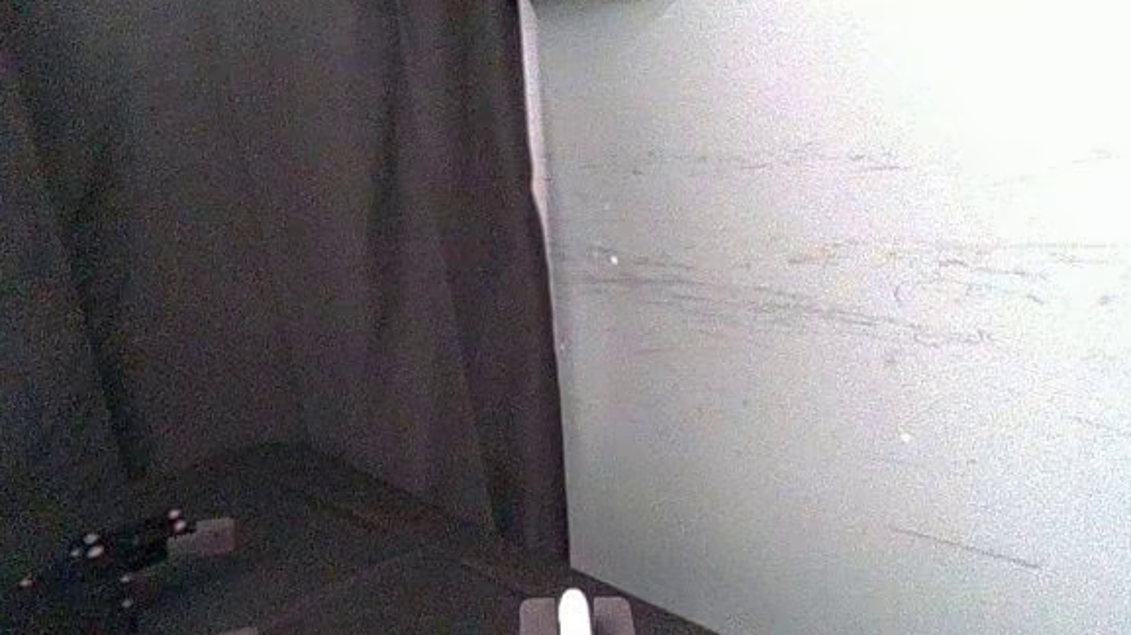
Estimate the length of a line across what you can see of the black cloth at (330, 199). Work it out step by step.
Real size ≈ 48.4 cm
Edge pixels: (61, 231), (528, 176)
Size in the image = √((528 - 61)² + (231 - 176)²) = 470 px
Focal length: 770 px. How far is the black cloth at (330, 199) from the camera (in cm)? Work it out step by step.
Distance = focal length · real size / size in the image = 770 · 48.4 / 470 = 79.3 cm
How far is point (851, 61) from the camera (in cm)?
64.8
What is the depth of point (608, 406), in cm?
93.0
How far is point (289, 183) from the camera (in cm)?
83.0
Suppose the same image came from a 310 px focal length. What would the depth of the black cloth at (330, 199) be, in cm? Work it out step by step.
Distance = focal length · real size / size in the image = 310 · 48.4 / 470 = 31.9 cm
